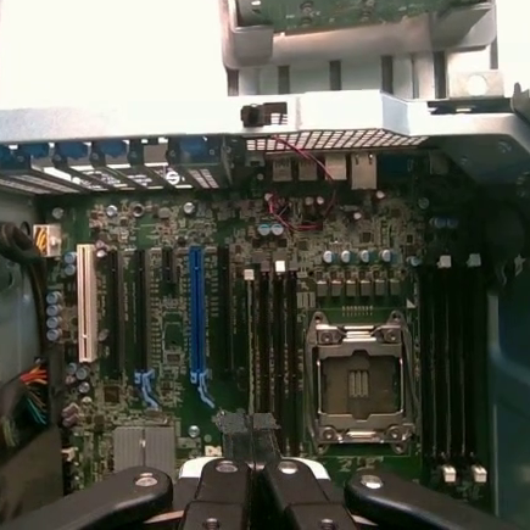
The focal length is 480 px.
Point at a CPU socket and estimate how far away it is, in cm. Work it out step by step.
Position in the image: (362, 396)
Endpoints: (359, 325), (361, 443)
Apparent span = √((361 − 359)² + (443 − 325)²) = 118 px
Real span ≈ 8.5 cm
Distance from the camera = focal length × real span ÷ apparent span = 480 × 8.5 ÷ 118 = 34.6 cm
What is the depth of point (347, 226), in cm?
35.1
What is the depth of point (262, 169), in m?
0.350
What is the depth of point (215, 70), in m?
0.377
